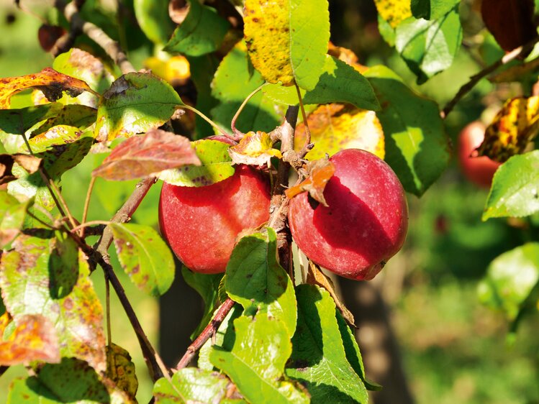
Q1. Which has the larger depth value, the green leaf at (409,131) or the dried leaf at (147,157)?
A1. The green leaf, by depth.

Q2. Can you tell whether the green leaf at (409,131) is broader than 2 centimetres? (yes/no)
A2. Yes.

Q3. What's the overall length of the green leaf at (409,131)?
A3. It measures roughly 10 centimetres.

